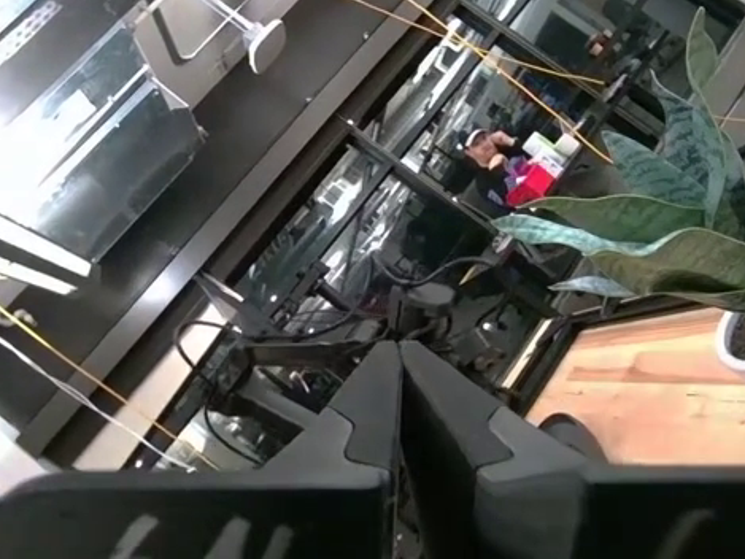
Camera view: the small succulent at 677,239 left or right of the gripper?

right

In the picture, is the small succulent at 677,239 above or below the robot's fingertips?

above

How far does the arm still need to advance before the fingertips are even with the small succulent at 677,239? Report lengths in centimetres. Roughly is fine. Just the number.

16

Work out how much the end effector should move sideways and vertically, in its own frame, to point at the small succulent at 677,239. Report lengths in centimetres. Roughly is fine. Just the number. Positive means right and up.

[16, -2]

